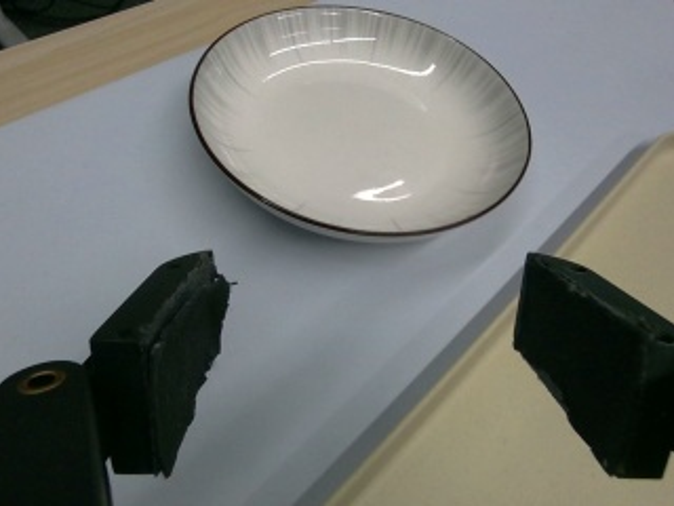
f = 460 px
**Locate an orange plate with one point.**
not visible

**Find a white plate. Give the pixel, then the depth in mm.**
(361, 117), 285 mm

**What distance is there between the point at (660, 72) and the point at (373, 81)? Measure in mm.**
251

